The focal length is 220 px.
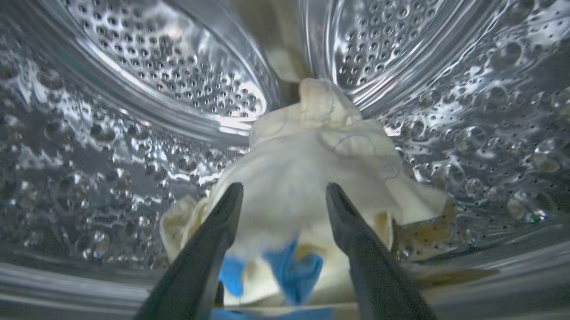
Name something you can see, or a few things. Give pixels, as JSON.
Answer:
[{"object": "clothes", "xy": [311, 168]}]

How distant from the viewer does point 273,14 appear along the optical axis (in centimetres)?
21.8

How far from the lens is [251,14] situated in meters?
0.22

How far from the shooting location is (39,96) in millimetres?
187
